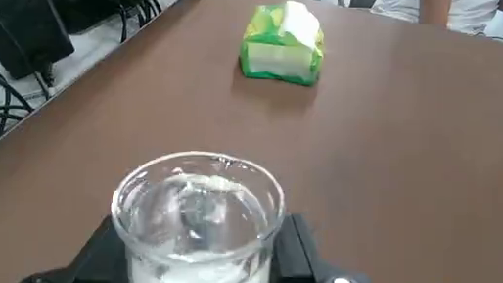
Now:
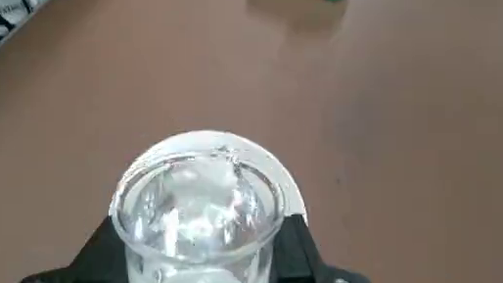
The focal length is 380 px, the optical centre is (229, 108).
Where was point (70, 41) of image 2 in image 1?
[80, 120]
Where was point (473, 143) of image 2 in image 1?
[438, 194]
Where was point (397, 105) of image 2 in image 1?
[366, 165]
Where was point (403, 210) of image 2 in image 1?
[378, 251]
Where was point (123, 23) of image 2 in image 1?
[126, 106]
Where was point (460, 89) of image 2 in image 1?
[422, 151]
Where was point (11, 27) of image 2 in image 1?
[31, 110]
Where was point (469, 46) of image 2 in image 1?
[427, 118]
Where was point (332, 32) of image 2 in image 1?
[305, 110]
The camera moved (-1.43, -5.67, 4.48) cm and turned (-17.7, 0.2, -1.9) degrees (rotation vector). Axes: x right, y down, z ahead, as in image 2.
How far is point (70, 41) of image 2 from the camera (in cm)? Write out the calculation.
In image 1: (80, 120)
Lens distortion: small
Without the rotation = (80, 120) rotated by (17.7, -0.2, 1.9) degrees = (74, -6)
Disparity in y = -6 - 41 = -47 px
Pixels from centre = -6 - 108 = -114 px
Depth = (focal length · move down - pixels from centre · move ahead) / disparity = (380 · (-5.67) - (-114) · 4.48) / (-47) = (-2154.6 - (-510.72)) / (-47) = -1643.88 / (-47) = 35.0 cm
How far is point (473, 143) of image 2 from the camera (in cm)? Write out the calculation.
In image 1: (438, 194)
Lens distortion: small
Without the rotation = (438, 194) rotated by (17.7, -0.2, 1.9) degrees = (430, 82)
Disparity in y = 82 - 143 = -61 px
Pixels from centre = 82 - 108 = -26 px
Depth = (focal length · move down - pixels from centre · move ahead) / disparity = (380 · (-5.67) - (-26) · 4.48) / (-61) = (-2154.6 - (-116.48)) / (-61) = -2038.12 / (-61) = 33.4 cm
